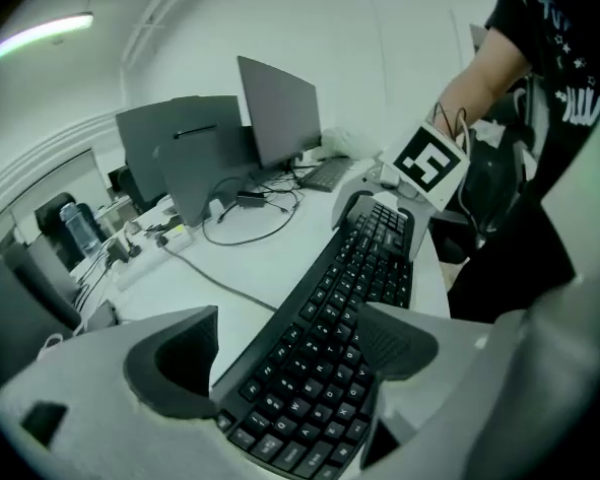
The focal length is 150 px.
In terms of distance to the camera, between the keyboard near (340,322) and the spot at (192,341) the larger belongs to the keyboard near (340,322).
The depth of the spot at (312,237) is 13.0 inches.
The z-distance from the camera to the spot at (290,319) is 4.6 inches.
